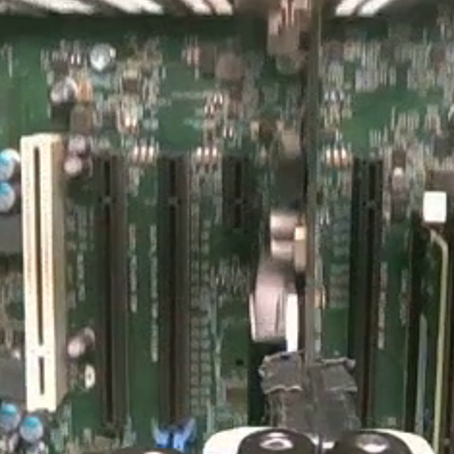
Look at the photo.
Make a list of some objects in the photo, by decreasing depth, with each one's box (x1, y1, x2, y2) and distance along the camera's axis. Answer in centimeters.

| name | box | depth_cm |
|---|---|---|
| black plastic part | [404, 214, 429, 433] | 24.1 |
| black plastic part | [156, 155, 191, 425] | 24.0 |
| black plastic part | [93, 155, 131, 431] | 23.7 |
| black plastic part | [222, 155, 259, 243] | 23.7 |
| black plastic part | [348, 158, 384, 421] | 23.5 |

